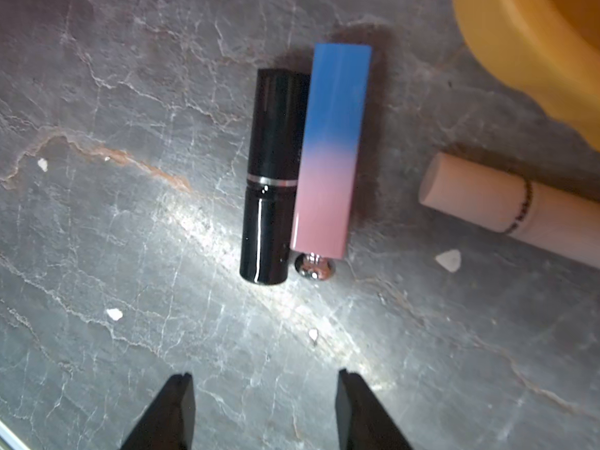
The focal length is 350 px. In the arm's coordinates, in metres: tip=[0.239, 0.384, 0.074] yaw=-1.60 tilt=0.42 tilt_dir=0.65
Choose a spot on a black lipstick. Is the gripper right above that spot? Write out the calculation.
Black lipstick: pixel (268, 174)
Spot straight below the gripper: (300, 302)
Error right in the image ≈ -0.010 m
Error up in the image ≈ 0.054 m
Image right, in the arm's axes = (cos(yaw), sin(yaw)) = (cos(-1.60), sin(-1.60)) = (-0.029, -1.000)
Image up, in the arm's axes = (-sin(yaw), cos(yaw)) = (1.000, -0.029)
Move = error right * image right + error up * image up = -0.010 * (-0.029, -1.000) + 0.054 * (1.000, -0.029) = (0.054, 0.008) m
Goal = tip + move = (0.239, 0.384) + (0.054, 0.008) = (0.293, 0.392) m
Distance to move = sqrt(0.054^2 + 0.008^2) = 0.055 m
Lined up (within 0.02 m)? 0.055 >= 0.02, so no
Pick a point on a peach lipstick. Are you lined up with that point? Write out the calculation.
Peach lipstick: pixel (549, 216)
Spot straight below the gripper: (300, 302)
Error right in the image ≈ 0.081 m
Error up in the image ≈ 0.044 m
Image right, in the arm's axes = (cos(yaw), sin(yaw)) = (cos(-1.60), sin(-1.60)) = (-0.029, -1.000)
Image up, in the arm's axes = (-sin(yaw), cos(yaw)) = (1.000, -0.029)
Move = error right * image right + error up * image up = 0.081 * (-0.029, -1.000) + 0.044 * (1.000, -0.029) = (0.042, -0.082) m
Goal = tip + move = (0.239, 0.384) + (0.042, -0.082) = (0.281, 0.302) m
Distance to move = sqrt(0.042^2 + (-0.082)^2) = 0.092 m
Lined up (within 0.02 m)? 0.092 >= 0.02, so no
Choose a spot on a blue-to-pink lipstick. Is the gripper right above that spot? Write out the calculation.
Blue-to-pink lipstick: pixel (329, 149)
Spot straight below the gripper: (300, 302)
Error right in the image ≈ 0.012 m
Error up in the image ≈ 0.062 m
Image right, in the arm's axes = (cos(yaw), sin(yaw)) = (cos(-1.60), sin(-1.60)) = (-0.029, -1.000)
Image up, in the arm's axes = (-sin(yaw), cos(yaw)) = (1.000, -0.029)
Move = error right * image right + error up * image up = 0.012 * (-0.029, -1.000) + 0.062 * (1.000, -0.029) = (0.062, -0.014) m
Goal = tip + move = (0.239, 0.384) + (0.062, -0.014) = (0.301, 0.370) m
Distance to move = sqrt(0.062^2 + (-0.014)^2) = 0.064 m
Lined up (within 0.02 m)? 0.064 >= 0.02, so no
